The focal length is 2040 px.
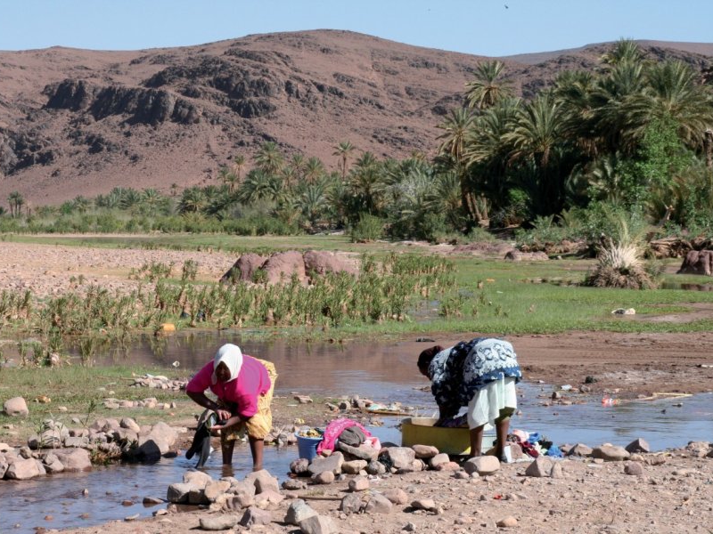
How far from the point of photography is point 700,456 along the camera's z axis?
55.7ft

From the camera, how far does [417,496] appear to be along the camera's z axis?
1421 cm

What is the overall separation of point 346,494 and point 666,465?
2.87 meters

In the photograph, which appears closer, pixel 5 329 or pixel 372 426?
pixel 372 426

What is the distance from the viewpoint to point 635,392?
25.1 meters

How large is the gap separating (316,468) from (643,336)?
65.1 ft

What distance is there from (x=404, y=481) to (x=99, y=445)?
365 cm

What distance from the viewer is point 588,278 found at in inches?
2145

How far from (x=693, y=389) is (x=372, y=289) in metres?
19.7

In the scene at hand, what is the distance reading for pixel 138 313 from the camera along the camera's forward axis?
3907cm

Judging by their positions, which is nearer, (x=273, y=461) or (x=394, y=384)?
(x=273, y=461)

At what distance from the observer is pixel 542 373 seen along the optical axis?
28.2m

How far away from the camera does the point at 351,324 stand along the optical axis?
39233 mm

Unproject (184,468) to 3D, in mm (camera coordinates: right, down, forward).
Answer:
(-1481, 1733, 17525)

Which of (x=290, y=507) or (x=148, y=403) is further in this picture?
(x=148, y=403)

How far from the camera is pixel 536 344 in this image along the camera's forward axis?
33.9 m

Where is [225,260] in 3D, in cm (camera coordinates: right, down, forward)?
(-480, -24, 7449)

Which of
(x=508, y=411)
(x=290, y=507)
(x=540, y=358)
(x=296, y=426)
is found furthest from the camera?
(x=540, y=358)

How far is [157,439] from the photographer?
1835 cm

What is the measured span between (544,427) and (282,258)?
34.4m

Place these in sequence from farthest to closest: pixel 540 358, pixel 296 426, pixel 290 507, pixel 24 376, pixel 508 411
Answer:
pixel 540 358, pixel 24 376, pixel 296 426, pixel 508 411, pixel 290 507

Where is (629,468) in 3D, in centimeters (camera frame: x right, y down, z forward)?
(206, 152, 1535)

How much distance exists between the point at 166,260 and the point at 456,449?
184ft
